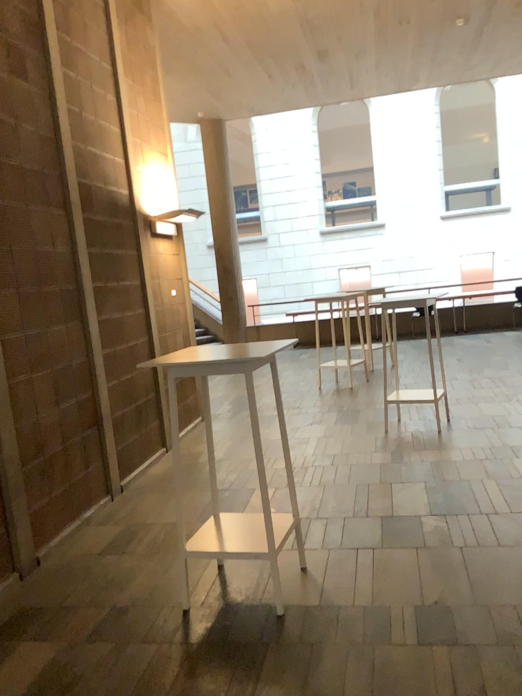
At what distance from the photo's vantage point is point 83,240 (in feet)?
15.4

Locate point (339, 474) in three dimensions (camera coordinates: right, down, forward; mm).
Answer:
(577, 929, 4748)

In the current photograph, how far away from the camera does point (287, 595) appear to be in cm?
304

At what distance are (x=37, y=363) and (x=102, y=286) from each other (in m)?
1.21

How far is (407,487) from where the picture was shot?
4.35 metres

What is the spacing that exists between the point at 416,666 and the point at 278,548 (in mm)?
781

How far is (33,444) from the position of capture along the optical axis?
12.5 feet

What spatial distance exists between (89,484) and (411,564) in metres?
2.29

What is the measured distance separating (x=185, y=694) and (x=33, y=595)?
1.26 meters

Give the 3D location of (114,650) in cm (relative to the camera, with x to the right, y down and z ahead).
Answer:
(-62, 128, 273)

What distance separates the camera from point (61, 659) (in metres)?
2.70

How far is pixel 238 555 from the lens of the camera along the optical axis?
299 cm

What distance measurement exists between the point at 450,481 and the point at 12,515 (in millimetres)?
2763

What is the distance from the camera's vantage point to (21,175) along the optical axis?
13.0ft

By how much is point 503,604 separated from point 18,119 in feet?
12.3

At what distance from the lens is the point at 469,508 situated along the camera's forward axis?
3.87 metres

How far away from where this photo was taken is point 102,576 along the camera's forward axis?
3458 mm

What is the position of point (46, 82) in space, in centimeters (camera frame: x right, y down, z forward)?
(-145, -179, 446)
